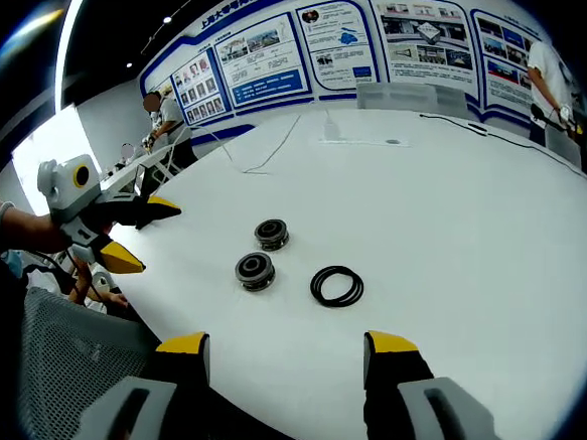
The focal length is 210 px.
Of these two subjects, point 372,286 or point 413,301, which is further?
point 372,286

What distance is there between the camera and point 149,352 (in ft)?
0.540

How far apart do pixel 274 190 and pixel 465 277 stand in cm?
33.1

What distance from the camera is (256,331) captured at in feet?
0.571

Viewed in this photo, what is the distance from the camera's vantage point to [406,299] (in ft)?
0.545

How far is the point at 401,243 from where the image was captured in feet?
0.731

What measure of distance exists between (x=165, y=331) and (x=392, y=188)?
37.5 centimetres

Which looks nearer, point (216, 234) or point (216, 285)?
point (216, 285)

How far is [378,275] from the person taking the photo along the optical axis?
196 mm

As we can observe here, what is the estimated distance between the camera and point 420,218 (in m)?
0.248

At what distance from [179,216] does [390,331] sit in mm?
423

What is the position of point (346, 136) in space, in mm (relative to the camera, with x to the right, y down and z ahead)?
(157, -248, 585)

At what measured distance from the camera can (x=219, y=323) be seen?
187 millimetres

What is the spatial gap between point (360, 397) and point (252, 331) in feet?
0.370

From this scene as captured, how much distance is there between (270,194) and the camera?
15.04 inches

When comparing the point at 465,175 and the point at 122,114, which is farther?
the point at 122,114

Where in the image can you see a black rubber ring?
(337, 286)

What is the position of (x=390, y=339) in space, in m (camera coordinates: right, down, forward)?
(0.045, 0.054, 0.079)
